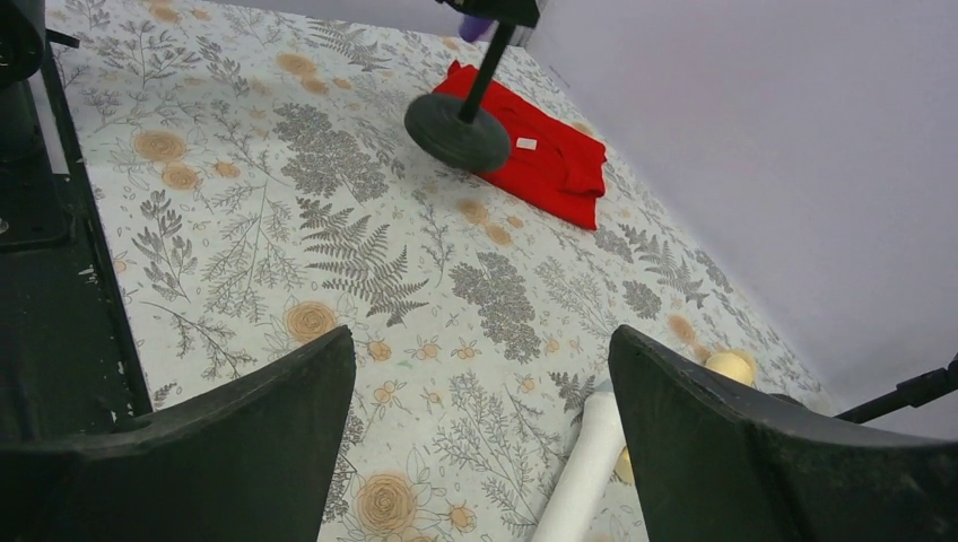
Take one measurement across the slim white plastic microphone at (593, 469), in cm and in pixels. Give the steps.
Real span ≈ 3.4 cm
Edge pixels: (568, 460), (610, 476)
Apparent span = √((610 − 568)² + (476 − 460)²) = 45 px
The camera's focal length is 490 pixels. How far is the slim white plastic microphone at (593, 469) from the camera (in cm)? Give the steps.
Depth = focal length × real span / apparent span = 490 × 3.4 / 45 = 37.0 cm
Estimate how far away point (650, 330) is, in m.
0.560
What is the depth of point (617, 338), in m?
0.142
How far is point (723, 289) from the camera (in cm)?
69.0
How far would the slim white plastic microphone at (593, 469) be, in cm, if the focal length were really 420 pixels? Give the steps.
Depth = focal length × real span / apparent span = 420 × 3.4 / 45 = 31.7 cm
